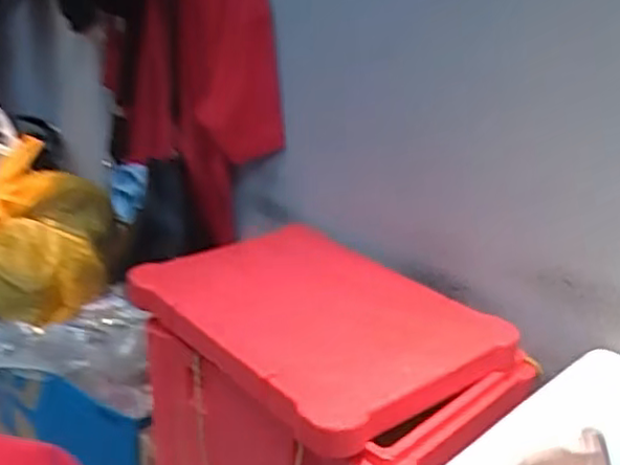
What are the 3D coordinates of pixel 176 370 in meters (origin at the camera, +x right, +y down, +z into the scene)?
(-0.161, 0.167, 0.866)

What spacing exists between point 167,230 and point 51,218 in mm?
285

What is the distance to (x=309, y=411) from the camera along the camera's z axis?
663mm

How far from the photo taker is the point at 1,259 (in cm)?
125.7

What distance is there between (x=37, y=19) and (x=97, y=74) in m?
0.219

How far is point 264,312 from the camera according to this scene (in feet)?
2.714

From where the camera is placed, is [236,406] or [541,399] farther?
[236,406]

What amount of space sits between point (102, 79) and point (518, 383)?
2.898 ft

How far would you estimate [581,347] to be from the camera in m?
0.793

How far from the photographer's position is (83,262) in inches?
51.36

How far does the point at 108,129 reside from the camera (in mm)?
1284

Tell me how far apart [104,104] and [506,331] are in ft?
2.705

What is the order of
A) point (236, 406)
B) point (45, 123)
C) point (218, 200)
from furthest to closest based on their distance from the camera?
point (45, 123), point (218, 200), point (236, 406)

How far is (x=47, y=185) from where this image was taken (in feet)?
4.388

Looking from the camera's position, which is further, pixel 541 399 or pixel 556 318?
pixel 556 318

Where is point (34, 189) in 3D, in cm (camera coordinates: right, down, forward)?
(-51.2, -8.1, 134.1)

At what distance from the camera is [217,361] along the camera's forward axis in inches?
30.10

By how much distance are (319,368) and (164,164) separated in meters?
0.558

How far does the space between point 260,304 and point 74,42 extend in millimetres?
717

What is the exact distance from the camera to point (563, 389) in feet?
2.335

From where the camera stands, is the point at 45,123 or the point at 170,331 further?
the point at 45,123

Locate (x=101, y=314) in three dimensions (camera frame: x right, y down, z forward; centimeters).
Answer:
(-35.6, 14.0, 122.6)

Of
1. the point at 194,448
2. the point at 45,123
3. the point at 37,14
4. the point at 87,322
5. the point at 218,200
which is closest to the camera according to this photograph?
the point at 194,448
